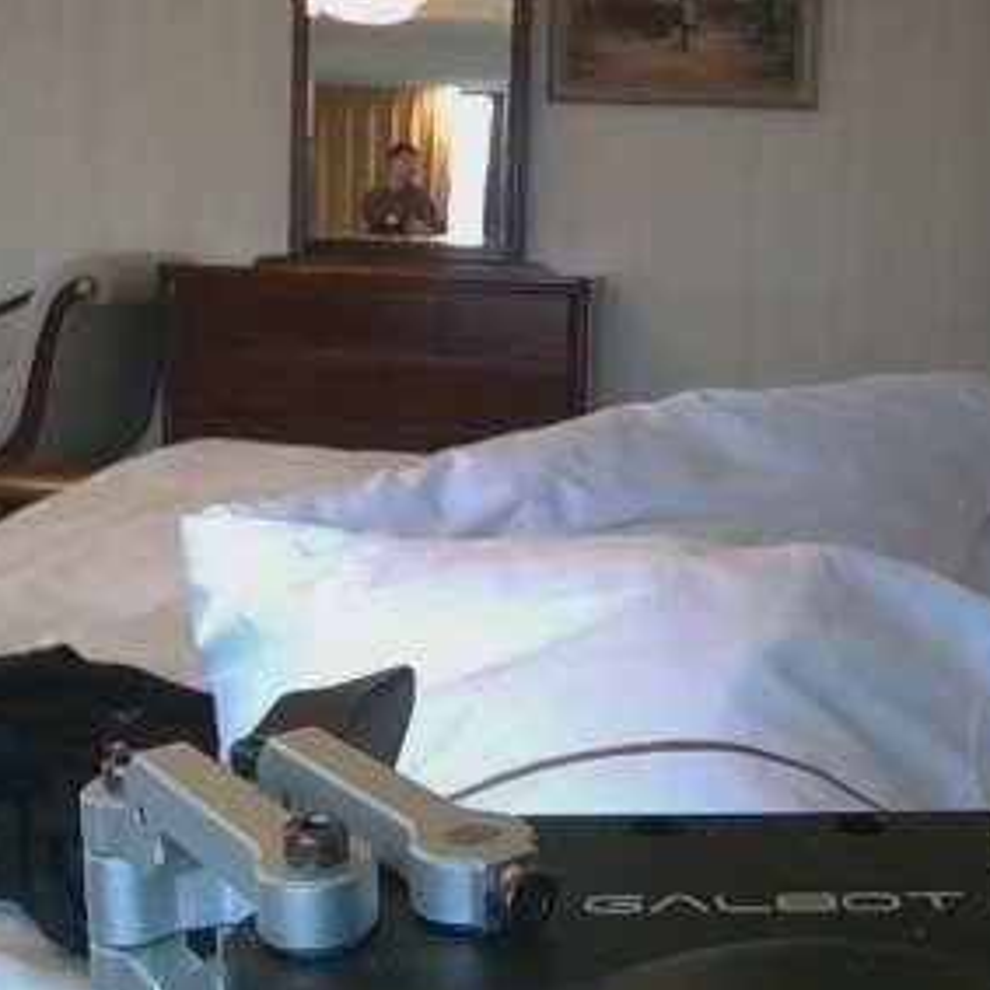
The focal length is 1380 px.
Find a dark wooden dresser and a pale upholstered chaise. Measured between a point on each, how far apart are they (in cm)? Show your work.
Dark wooden dresser: at (414, 358), depth ~ 351.5 cm
Pale upholstered chaise: at (40, 379), depth ~ 330.1 cm
Offset across the image ~ 86.4 cm
Depth offset = 351.5 - 330.1 = 21.4 cm
Total distance = sqrt(offset across the image**2 + depth offset**2) = sqrt(86.4**2 + 21.4**2) = 89.0 cm
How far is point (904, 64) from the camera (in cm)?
382.8
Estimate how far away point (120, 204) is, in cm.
391.5
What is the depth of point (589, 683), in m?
0.570
